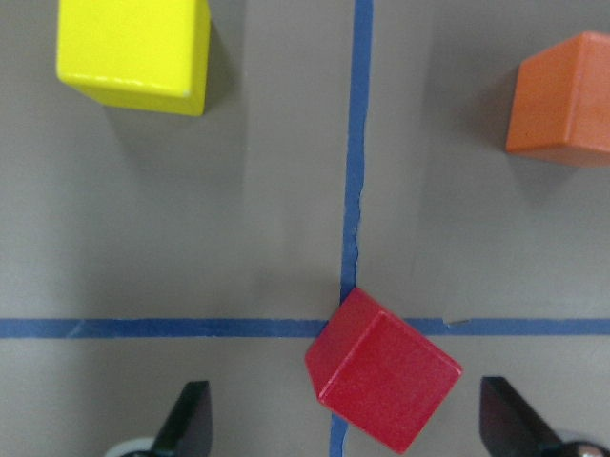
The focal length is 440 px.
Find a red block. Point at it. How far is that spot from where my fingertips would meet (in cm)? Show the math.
Where the fingertips would meet: pixel (341, 388), depth ≈ 16.0 cm
Red block: pixel (377, 371), depth ≈ 21.3 cm
Forward = object depth - fingertip depth = 21.3 - 16.0 = 5.3 cm
Right of the fingertips ≈ 2.1 cm
Down from the fingertips ≈ 1.1 cm
Distance = √(forward² + right² + down²) = √(5.3² + 2.1² + 1.1²) = 5.8 cm
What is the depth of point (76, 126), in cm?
22.8
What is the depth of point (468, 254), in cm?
26.5
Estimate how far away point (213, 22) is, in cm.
23.0
